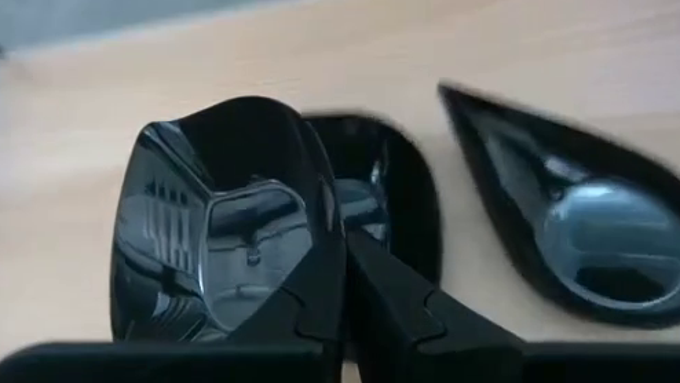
distance from camera to the spot at pixel <84, 262> (cm)	20.6
camera depth of the black teardrop-shaped plate near <584, 219> (cm)	14.4
viewer distance to the glossy black roundish mini plate near <222, 219> (cm)	13.2
camera distance difference the spot at pixel <454, 276> vs the spot at pixel <603, 199> (cm)	2.4
the spot at pixel <135, 301> distance from viewpoint (cm)	13.1
